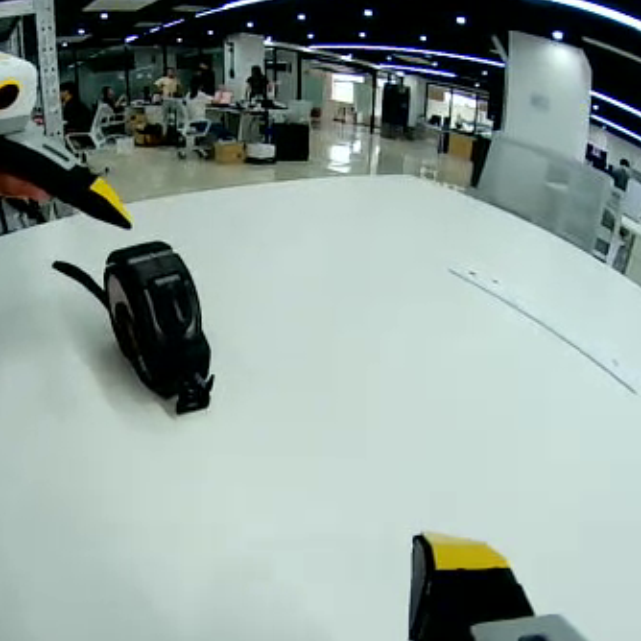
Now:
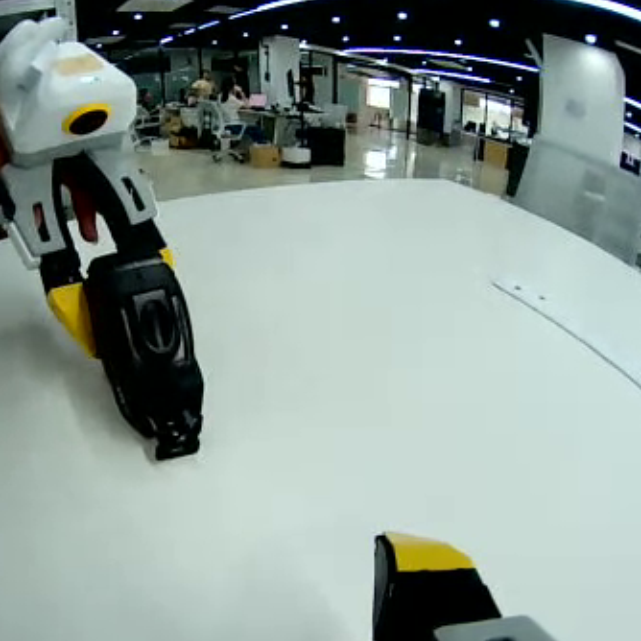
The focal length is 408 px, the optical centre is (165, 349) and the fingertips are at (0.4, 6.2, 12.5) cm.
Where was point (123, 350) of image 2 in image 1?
[146, 325]
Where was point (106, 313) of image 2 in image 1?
[130, 295]
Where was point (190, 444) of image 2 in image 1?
[203, 400]
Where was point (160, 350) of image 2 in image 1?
[180, 324]
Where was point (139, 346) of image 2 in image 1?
[160, 321]
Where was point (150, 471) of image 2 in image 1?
[172, 423]
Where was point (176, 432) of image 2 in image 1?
[191, 390]
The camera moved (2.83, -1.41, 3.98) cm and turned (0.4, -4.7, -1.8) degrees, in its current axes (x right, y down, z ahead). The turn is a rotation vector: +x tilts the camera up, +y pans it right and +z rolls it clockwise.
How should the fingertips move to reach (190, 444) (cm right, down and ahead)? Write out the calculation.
In image 1: (203, 400)
Lens distortion: small
With the camera's turn undone = (203, 400) rotated by (-0.4, 4.7, 1.8) degrees = (235, 405)
Parallax in x = 235 - 190 = 45 px
Pixels from centre = 235 - 165 = 70 px
Depth = (focal length × move right - pixels from centre × move ahead) / parallax = (408 × 2.83 - 70 × 3.98) / 45 = (1154.64 - 278.6) / 45 = 876.04 / 45 = 19.5 cm
Right of the camera = (x - centre x) × depth / focal length = (190 - 165) × 19.5 / 408 = 1.2 cm
Down from the camera = (y - centre y) × depth / focal length = (444 - 349) × 19.5 / 408 = 4.5 cm
Offset = (right, down, depth) - fingertips = (1.2, 4.5, 19.5) - (0.4, 6.2, 12.5) = (0.8, -1.7, 7.0) cm
If I closed now, would that point be between the fingertips? no
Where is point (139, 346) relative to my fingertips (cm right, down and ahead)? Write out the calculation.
In image 1: (160, 321)
Lens distortion: small
With the camera's turn undone = (160, 321) rotated by (-0.4, 4.7, 1.8) degrees = (194, 324)
Parallax in x = 194 - 139 = 55 px
Pixels from centre = 194 - 165 = 29 px
Depth = (focal length × move right - pixels from centre × move ahead) / parallax = (408 × 2.83 - 29 × 3.98) / 55 = (1154.64 - 115.42) / 55 = 1039.22 / 55 = 18.9 cm
Right of the camera = (x - centre x) × depth / focal length = (139 - 165) × 18.9 / 408 = -1.2 cm
Down from the camera = (y - centre y) × depth / focal length = (346 - 349) × 18.9 / 408 = -0.1 cm
Offset = (right, down, depth) - fingertips = (-1.2, -0.1, 18.9) - (0.4, 6.2, 12.5) = (-1.6, -6.3, 6.4) cm
If I closed now, would that point be between the fingertips? no
